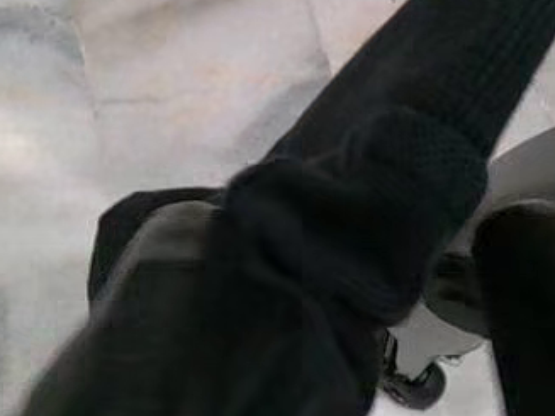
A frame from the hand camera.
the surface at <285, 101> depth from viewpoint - 91.5 cm
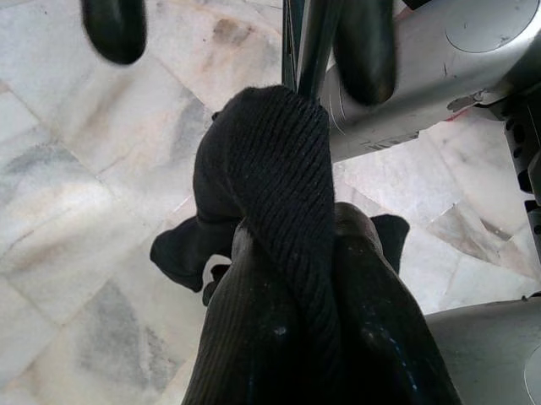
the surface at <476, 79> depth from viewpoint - 23.1 cm
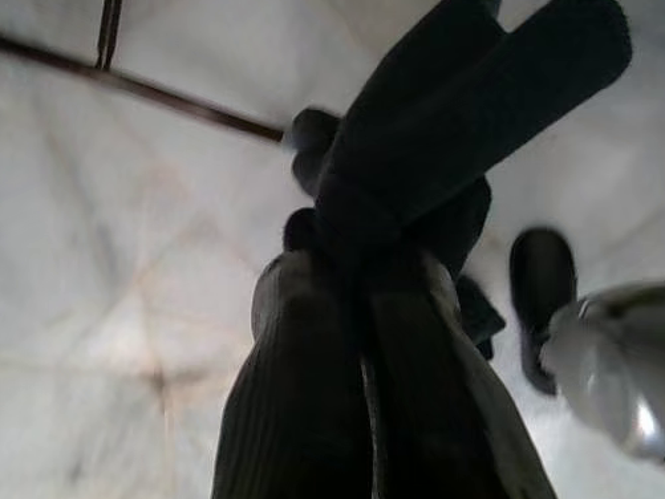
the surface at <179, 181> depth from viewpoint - 69.4 cm
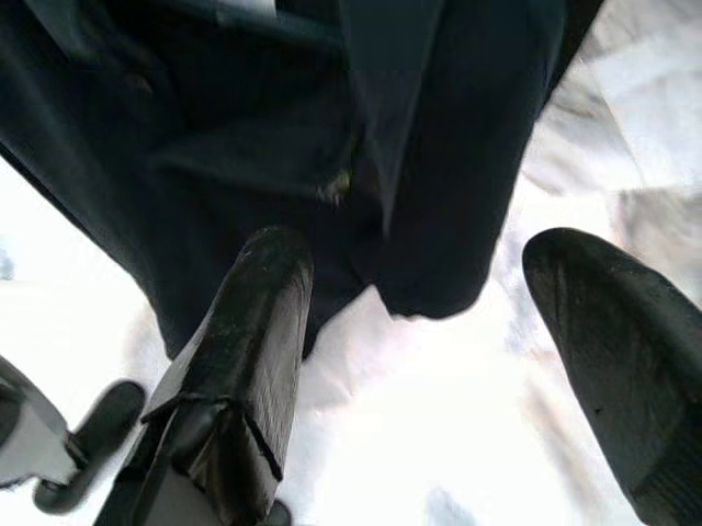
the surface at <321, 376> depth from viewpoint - 72.2 cm
